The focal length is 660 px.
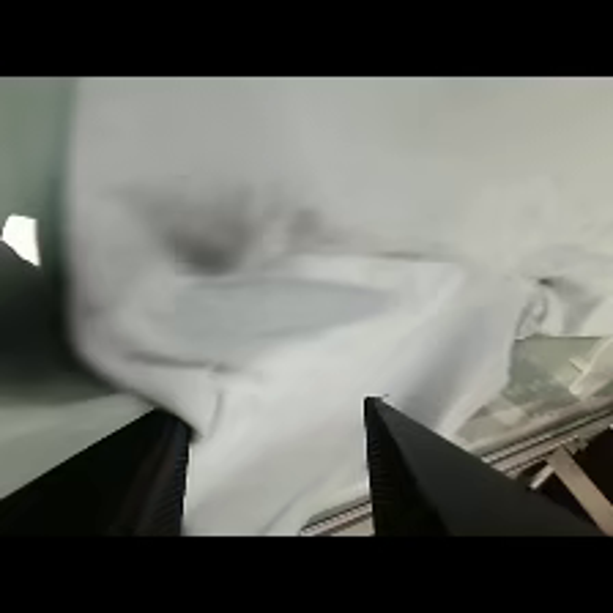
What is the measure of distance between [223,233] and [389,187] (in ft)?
0.17

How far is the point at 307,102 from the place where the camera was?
0.14 meters

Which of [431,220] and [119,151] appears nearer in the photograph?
[119,151]

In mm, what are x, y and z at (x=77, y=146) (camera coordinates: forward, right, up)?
(117, -37, 30)

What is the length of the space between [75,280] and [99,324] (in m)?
0.02

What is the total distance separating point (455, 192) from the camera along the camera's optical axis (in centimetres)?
20.3

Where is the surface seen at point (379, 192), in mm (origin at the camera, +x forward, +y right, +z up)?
(180, 25, 34)

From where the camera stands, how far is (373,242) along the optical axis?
19.6cm

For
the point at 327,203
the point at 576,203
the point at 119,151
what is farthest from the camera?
the point at 576,203

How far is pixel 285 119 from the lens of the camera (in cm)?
14.1

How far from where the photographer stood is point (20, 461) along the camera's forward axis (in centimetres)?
16.7

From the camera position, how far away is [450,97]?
6.64 inches

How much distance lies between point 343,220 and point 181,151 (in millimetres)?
61

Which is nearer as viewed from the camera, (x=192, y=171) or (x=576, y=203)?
(x=192, y=171)

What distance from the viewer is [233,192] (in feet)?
0.48

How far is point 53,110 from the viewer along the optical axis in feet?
0.36

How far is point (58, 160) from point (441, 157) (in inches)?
4.34

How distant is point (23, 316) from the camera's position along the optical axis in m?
0.14

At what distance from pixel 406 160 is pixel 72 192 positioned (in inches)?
3.62

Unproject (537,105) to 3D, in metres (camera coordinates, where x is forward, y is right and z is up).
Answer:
(0.195, 0.075, 0.063)

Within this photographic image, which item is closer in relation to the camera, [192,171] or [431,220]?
[192,171]

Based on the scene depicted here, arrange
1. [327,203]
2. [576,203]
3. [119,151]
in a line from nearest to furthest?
[119,151], [327,203], [576,203]

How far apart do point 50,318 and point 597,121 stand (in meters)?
0.19
